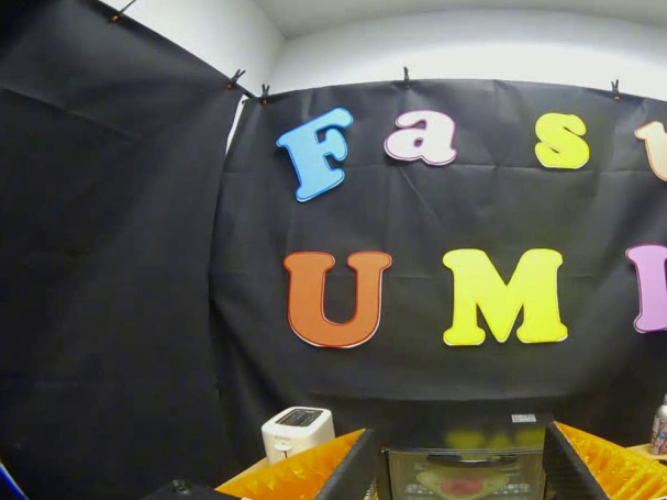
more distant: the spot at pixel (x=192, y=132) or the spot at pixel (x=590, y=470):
The spot at pixel (x=192, y=132)
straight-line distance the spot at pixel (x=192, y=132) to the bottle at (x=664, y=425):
1.564 m
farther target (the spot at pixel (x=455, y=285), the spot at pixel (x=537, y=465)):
The spot at pixel (x=455, y=285)
